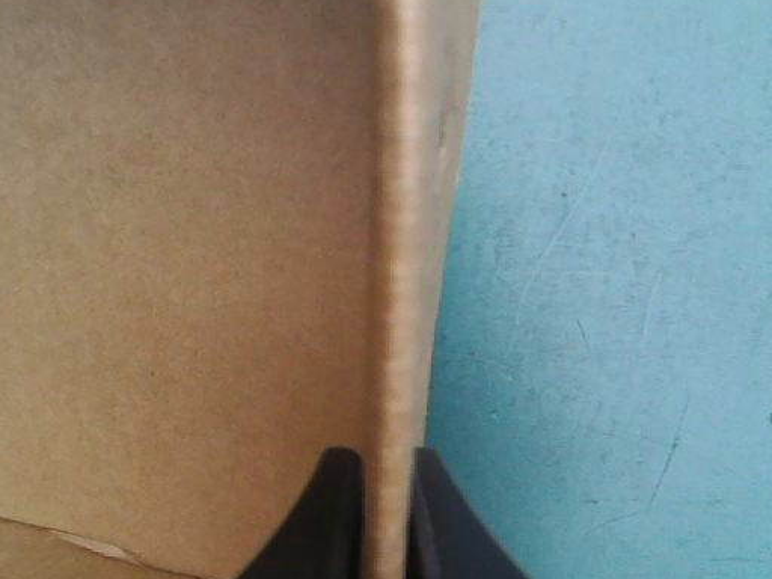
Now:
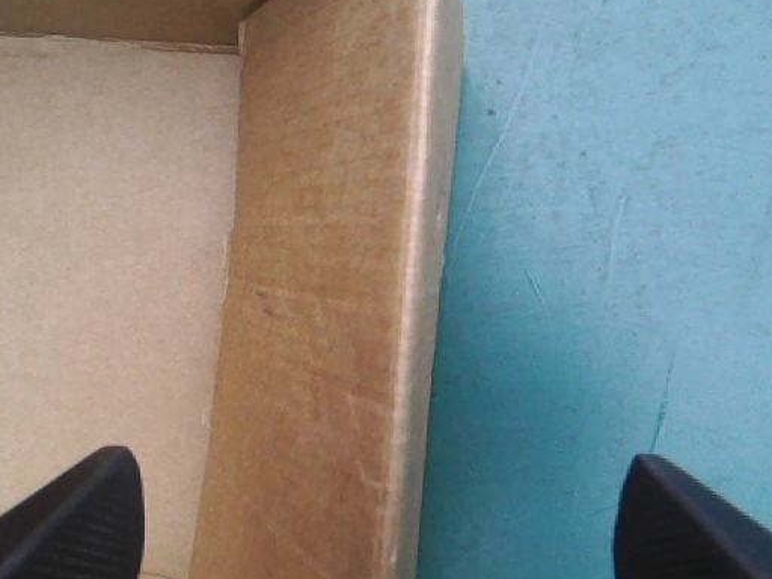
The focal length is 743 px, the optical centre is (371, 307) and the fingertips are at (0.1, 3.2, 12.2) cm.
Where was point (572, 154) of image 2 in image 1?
[624, 234]
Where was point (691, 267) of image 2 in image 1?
[707, 331]
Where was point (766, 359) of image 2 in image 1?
[759, 409]
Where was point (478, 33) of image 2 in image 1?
[561, 133]
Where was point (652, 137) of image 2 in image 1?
[687, 228]
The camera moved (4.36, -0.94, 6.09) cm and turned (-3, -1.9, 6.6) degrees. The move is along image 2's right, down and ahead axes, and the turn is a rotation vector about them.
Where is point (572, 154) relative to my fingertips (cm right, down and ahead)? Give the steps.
In image 1: (624, 234)
Lens distortion: small
Corrected for the turn = (624, 234) rotated by (3, 1.9, -6.6) degrees = (641, 163)
Parallax in x = 641 − 572 = 69 px
Pixels from centre = 641 − 371 = 270 px
Depth = (focal length × move right − pixels from centre × move ahead) / parallax = (743 × 4.36 − 270 × 6.09) / 69 = (3239.48 − 1644.3) / 69 = 1595.18 / 69 = 23.1 cm
Right of the camera = (x − centre x) × depth / focal length = (572 − 371) × 23.1 / 743 = 6.2 cm
Down from the camera = (y − centre y) × depth / focal length = (154 − 307) × 23.1 / 743 = -4.8 cm
Offset = (right, down, depth) − fingertips = (6.2, -4.8, 23.1) − (0.1, 3.2, 12.2) = (6.1, -8.0, 10.9) cm
Would closing now pinch that exact spot? no
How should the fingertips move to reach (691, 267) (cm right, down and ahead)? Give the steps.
In image 1: (707, 331)
Lens distortion: small
Corrected for the turn = (707, 331) rotated by (3, 1.9, -6.6) degrees = (736, 251)
Parallax in x = 736 − 691 = 45 px
Pixels from centre = 736 − 371 = 365 px
Depth = (focal length × move right − pixels from centre × move ahead) / parallax = (743 × 4.36 − 365 × 6.09) / 45 = (3239.48 − 2222.85) / 45 = 1016.63 / 45 = 22.6 cm
Right of the camera = (x − centre x) × depth / focal length = (691 − 371) × 22.6 / 743 = 9.7 cm
Down from the camera = (y − centre y) × depth / focal length = (267 − 307) × 22.6 / 743 = -1.2 cm
Offset = (right, down, depth) − fingertips = (9.7, -1.2, 22.6) − (0.1, 3.2, 12.2) = (9.6, -4.4, 10.4) cm
Would closing now pinch that exact spot? no
